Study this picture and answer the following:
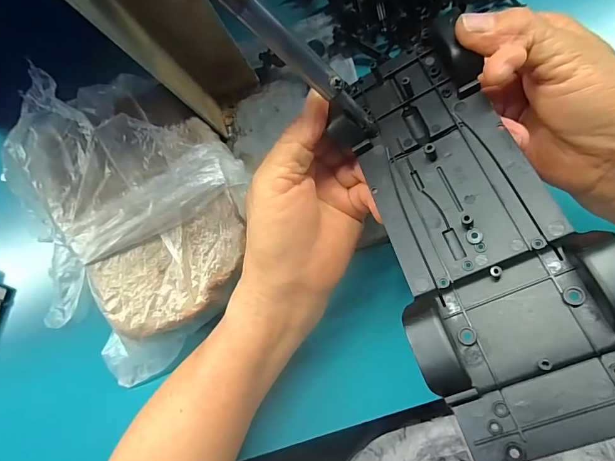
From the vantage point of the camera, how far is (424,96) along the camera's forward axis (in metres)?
0.191

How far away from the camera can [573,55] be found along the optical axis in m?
0.157

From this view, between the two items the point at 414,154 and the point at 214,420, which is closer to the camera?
the point at 414,154

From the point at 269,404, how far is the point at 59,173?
22.6 centimetres

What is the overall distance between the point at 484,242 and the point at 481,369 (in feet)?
0.171

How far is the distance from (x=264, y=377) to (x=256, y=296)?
0.061 metres

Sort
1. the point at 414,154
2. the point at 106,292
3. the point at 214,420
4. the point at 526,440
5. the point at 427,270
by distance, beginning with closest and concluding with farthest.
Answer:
the point at 526,440
the point at 427,270
the point at 414,154
the point at 214,420
the point at 106,292

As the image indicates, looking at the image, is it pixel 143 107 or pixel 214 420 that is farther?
pixel 143 107

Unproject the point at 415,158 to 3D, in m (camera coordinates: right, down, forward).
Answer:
(0.054, -0.035, 0.182)

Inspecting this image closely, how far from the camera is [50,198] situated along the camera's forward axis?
27.3 cm

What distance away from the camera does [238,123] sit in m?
0.325

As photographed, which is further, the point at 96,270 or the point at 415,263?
the point at 96,270

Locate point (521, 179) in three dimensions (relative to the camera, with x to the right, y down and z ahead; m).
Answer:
(0.093, -0.022, 0.155)

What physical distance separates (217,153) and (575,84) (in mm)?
212

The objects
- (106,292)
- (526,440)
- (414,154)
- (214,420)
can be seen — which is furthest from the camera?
(106,292)

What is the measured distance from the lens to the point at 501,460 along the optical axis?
12.2 centimetres

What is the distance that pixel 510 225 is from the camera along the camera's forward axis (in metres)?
0.151

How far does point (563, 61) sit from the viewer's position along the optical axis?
0.517 feet

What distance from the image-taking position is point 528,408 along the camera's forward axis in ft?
0.408

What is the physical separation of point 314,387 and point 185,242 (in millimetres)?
149

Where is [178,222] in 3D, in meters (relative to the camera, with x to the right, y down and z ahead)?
(-0.086, -0.005, 0.260)

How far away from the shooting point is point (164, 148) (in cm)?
26.4

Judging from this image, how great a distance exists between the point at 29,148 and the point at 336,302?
0.242 meters
